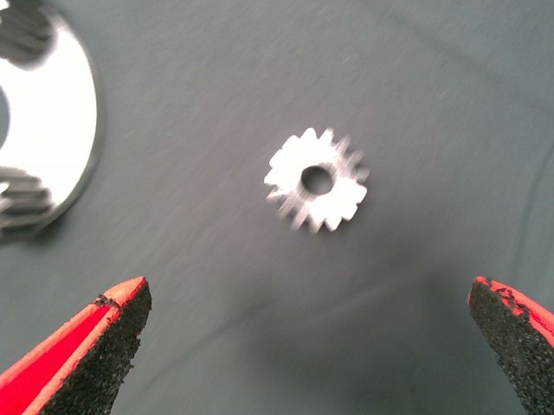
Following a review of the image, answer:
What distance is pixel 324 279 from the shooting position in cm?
16.9

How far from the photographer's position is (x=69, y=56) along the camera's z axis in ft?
0.563

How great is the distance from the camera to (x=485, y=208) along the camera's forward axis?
159mm

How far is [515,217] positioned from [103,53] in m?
0.222

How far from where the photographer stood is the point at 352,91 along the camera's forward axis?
0.162 metres

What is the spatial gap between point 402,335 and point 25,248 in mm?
207

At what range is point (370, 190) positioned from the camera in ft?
0.539

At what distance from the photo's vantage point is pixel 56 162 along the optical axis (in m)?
0.174

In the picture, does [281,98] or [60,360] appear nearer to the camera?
[60,360]

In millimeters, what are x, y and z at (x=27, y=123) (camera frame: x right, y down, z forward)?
(-136, -43, 176)

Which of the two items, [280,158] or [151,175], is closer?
[280,158]

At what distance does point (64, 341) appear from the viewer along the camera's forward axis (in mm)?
68

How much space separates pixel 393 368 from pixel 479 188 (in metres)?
0.101

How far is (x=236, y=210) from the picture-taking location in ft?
0.559

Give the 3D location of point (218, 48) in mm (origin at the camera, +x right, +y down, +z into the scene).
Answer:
(-32, -78, 167)

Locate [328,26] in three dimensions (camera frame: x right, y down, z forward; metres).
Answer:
(0.023, -0.086, 0.161)

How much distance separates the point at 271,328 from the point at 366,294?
0.171ft

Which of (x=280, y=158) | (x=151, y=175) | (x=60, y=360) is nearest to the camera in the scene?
(x=60, y=360)

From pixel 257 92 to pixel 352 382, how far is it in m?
0.157

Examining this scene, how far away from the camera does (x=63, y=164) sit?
173 mm

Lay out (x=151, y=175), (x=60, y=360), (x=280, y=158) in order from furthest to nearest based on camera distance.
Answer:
(x=151, y=175)
(x=280, y=158)
(x=60, y=360)

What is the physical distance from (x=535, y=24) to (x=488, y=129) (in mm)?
52

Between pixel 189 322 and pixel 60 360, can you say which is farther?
pixel 189 322
